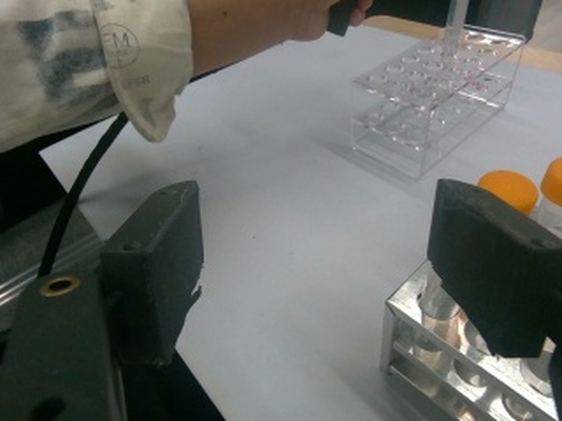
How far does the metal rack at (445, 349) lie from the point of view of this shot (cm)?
Relative to the camera, the metal rack at (445, 349) sits at a depth of 16.0 cm.

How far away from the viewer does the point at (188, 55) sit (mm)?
From the viewpoint of this photo, the point at (188, 55) is 270 mm away.

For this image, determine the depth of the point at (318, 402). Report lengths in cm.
The distance between the lens and the point at (318, 402) is 21.5 cm.

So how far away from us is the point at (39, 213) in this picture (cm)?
Looking through the camera, the point at (39, 213) is about 142.8 cm away.

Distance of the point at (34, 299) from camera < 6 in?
Yes

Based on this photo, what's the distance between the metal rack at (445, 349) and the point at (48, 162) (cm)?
The actual distance between the metal rack at (445, 349) and the point at (48, 162) is close to 44.8 cm.

